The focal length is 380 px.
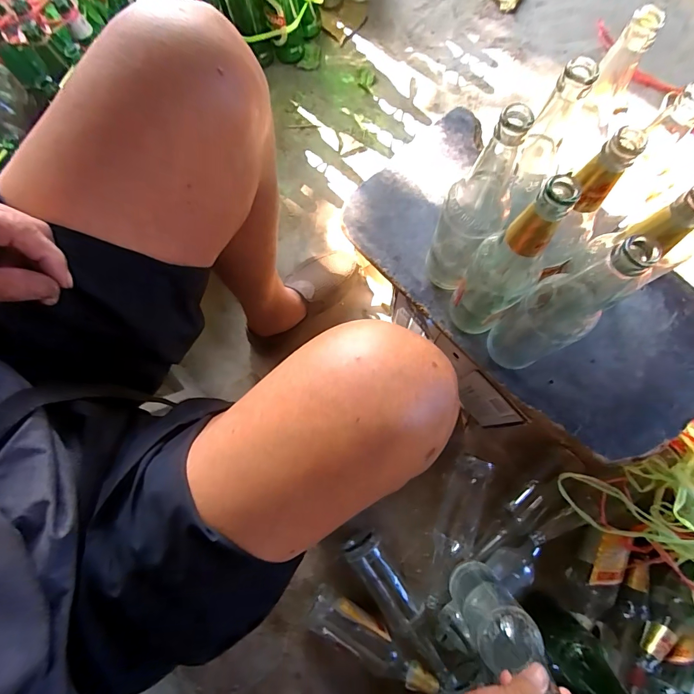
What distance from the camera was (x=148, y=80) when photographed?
289 millimetres

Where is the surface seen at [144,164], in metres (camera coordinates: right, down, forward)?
(-0.157, -0.140, 0.314)

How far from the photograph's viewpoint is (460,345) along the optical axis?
20.56 inches

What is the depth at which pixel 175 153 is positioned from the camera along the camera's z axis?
314mm

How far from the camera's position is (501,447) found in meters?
0.712

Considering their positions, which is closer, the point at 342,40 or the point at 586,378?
the point at 586,378

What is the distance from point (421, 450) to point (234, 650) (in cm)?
69.5

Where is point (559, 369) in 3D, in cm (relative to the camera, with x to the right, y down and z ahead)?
(29.0, 3.1, 50.9)

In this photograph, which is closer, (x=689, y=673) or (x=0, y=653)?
(x=0, y=653)

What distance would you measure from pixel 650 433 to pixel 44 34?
108.2cm

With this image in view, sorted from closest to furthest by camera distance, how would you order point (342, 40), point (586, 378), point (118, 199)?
1. point (118, 199)
2. point (586, 378)
3. point (342, 40)

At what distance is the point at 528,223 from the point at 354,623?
65.5 cm

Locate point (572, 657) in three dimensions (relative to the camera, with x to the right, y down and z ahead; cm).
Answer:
(31.1, 42.7, 49.3)

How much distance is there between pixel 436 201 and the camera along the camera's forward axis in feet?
1.902

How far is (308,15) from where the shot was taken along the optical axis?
0.920 meters

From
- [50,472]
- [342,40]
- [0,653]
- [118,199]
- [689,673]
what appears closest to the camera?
[0,653]

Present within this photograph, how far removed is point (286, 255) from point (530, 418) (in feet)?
1.847

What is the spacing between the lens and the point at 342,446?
21.5 centimetres

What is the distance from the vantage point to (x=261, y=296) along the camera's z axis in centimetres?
59.7

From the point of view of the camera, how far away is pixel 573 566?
2.172 feet

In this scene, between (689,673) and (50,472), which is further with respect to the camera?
(689,673)

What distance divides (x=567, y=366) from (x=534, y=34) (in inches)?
35.35

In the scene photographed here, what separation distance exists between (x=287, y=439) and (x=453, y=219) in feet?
0.981
